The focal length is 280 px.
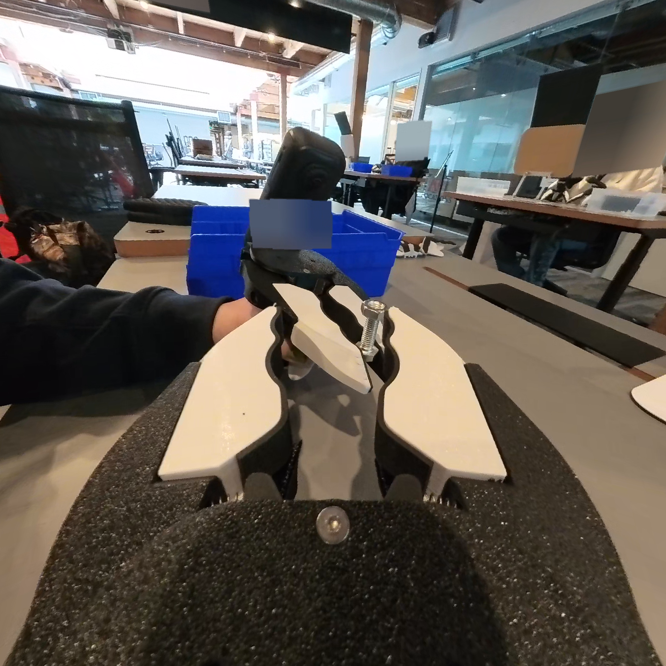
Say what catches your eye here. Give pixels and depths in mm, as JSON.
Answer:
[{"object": "bolt", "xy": [371, 333], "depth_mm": 156}]

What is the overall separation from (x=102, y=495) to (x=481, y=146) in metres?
5.537

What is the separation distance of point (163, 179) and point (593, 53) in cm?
476.0

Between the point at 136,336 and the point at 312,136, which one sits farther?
the point at 136,336

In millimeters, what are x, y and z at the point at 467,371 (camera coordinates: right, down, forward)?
(42, 12, 87)

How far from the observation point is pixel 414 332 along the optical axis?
106mm

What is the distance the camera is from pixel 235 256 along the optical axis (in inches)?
13.09

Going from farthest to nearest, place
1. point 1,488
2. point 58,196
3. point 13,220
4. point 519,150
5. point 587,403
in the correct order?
point 519,150 → point 58,196 → point 13,220 → point 587,403 → point 1,488

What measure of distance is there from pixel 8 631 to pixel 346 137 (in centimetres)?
396.2

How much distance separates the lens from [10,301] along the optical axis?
8.35 inches

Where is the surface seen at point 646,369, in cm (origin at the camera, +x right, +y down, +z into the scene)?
(36.7, 4.3, 32.7)

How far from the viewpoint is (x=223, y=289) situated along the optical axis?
1.162 feet

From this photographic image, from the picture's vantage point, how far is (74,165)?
1026mm

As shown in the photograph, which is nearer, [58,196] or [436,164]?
[58,196]

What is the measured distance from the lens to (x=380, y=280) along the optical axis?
0.437m

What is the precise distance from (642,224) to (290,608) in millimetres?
1781

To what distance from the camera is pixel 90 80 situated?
15.702 feet

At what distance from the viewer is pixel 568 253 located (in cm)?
187.5
